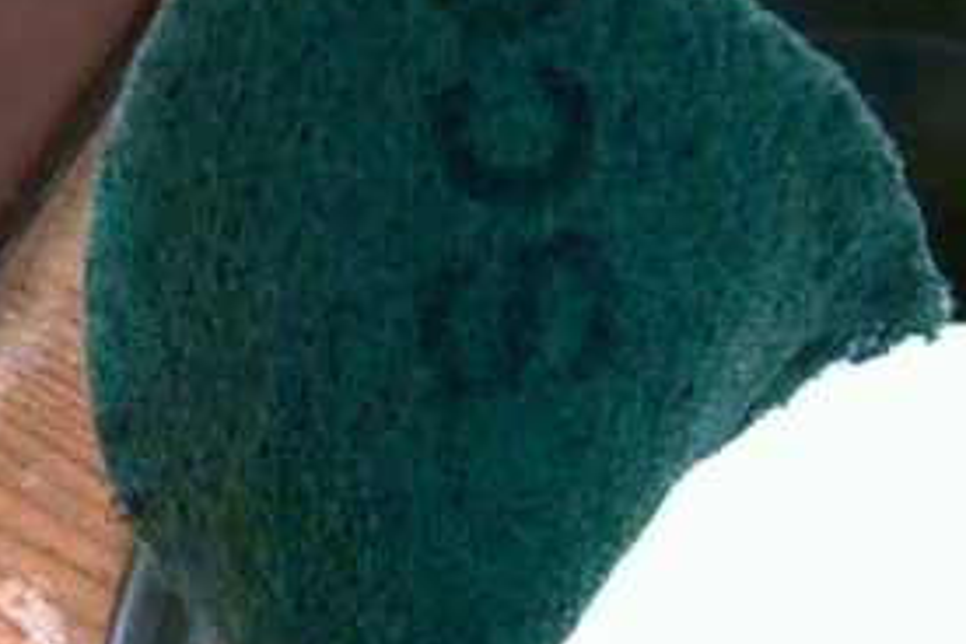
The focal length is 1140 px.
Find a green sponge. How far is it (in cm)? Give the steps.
Pixel: (509, 229)
Opposite edges: (147, 43), (643, 522)
Apparent size = sqrt((643 - 147)^2 + (522 - 43)^2) = 690 px
Real size ≈ 4.3 cm
Distance = focal length * real size / apparent size = 1140 * 4.3 / 690 = 7.1 cm
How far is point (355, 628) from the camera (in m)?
0.067
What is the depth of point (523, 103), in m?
0.069
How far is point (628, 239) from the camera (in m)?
0.069
